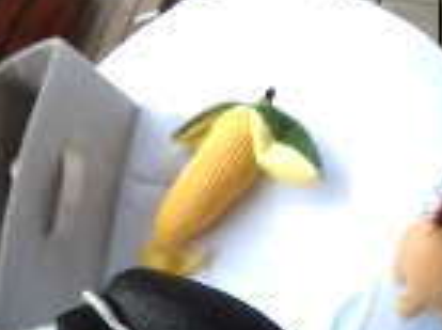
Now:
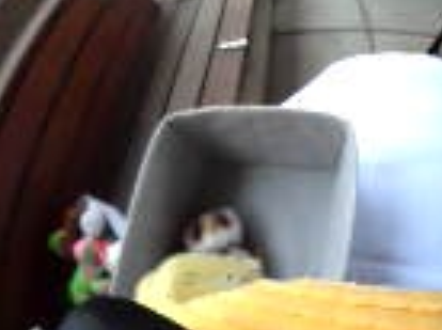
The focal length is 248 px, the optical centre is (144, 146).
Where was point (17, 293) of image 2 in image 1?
out of view
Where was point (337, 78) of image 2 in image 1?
[173, 20]
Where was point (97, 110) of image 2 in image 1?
hidden
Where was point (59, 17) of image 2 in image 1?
out of view
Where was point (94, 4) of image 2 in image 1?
out of view
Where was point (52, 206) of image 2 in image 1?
out of view
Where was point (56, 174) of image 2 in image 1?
out of view
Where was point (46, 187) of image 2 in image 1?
out of view
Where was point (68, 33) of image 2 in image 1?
out of view
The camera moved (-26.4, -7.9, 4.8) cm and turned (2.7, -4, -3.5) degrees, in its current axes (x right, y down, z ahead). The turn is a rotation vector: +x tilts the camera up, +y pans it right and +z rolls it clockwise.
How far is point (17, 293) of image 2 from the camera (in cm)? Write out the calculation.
In image 1: out of view, so can't triangulate
Depth ≈ 85.6 cm
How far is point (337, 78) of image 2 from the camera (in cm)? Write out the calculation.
In image 1: (173, 20)
Lens distortion: too large to triangulate
Depth ≈ 37.8 cm
